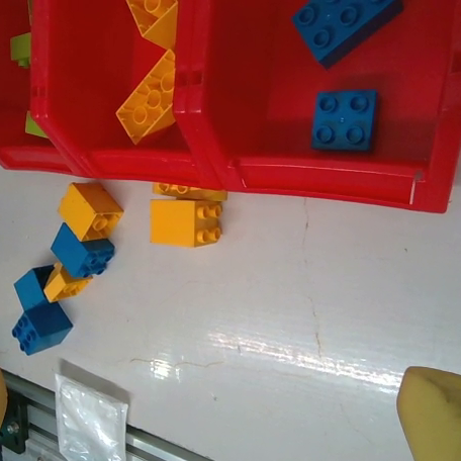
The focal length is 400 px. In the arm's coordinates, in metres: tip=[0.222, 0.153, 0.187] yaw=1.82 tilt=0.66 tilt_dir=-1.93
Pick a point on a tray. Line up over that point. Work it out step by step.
Tray: at (330, 172)
Spot straight below the gripper: (355, 272)
Gap right in the picture ≈ -0.006 m
Gap up in the picture ≈ 0.058 m
Picture right, in the arm's axes = (cos(yaw), sin(yaw)) = (cos(1.82), sin(1.82)) = (-0.247, 0.969)
Picture up, in the arm's axes = (-sin(yaw), cos(yaw)) = (-0.969, -0.247)
Move = gap right · picture right + gap up · picture up = -0.006 · (-0.247, 0.969) + 0.058 · (-0.969, -0.247) = (-0.055, -0.020) m
Target = tip + move = (0.222, 0.153) + (-0.055, -0.020) = (0.167, 0.133) m
Length of the move = √((-0.055)² + (-0.020)²) = 0.059 m
Lined up before moving (within 0.02 m)? 0.059 ≥ 0.02, so no
